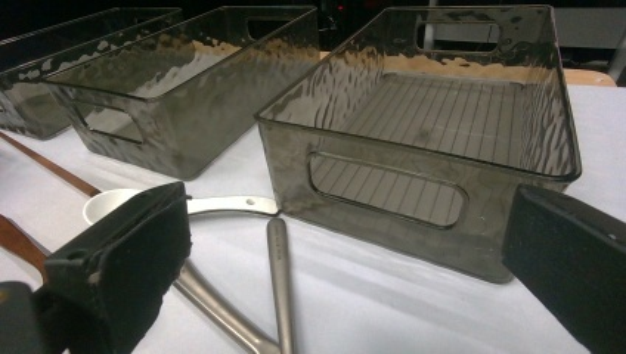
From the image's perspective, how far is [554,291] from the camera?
0.230 feet

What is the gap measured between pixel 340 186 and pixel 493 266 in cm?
11.3

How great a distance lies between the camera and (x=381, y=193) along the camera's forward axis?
230 millimetres

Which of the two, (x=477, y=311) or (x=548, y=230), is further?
(x=477, y=311)

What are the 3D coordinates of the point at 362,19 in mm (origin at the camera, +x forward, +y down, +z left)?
(1881, -923, -293)

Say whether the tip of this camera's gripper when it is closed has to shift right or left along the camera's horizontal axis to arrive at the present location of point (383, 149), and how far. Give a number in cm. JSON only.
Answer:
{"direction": "right", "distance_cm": 2.4}

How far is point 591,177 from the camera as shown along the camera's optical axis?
22.7cm

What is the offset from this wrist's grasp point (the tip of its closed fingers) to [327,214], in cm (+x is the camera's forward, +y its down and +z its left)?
(9.1, 1.8, 0.0)

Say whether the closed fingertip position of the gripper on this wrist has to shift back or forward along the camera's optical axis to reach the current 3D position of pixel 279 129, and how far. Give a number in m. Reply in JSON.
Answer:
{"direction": "forward", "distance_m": 0.062}

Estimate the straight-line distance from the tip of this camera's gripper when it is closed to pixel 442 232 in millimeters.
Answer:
84

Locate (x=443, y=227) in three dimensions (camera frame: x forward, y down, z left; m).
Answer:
(0.165, 0.026, -0.067)

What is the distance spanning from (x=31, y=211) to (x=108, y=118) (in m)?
0.118

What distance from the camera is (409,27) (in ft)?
1.168

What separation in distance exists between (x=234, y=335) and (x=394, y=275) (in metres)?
0.093

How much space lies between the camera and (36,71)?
0.331 m

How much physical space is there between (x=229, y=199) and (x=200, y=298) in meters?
0.071

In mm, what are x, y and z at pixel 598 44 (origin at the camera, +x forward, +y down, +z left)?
(1421, -587, -1273)

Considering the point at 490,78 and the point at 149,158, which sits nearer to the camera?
the point at 149,158

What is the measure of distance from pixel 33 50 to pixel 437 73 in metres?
0.540

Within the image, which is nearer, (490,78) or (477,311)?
(477,311)

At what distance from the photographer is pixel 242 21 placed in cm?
45.0

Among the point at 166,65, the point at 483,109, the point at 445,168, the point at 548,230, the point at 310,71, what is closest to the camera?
the point at 548,230

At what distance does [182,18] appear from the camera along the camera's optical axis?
18.67 inches

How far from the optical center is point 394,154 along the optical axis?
0.492 ft

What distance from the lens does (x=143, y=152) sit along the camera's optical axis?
27.0 centimetres

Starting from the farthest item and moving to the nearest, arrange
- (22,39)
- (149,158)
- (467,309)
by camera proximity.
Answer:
(22,39), (149,158), (467,309)
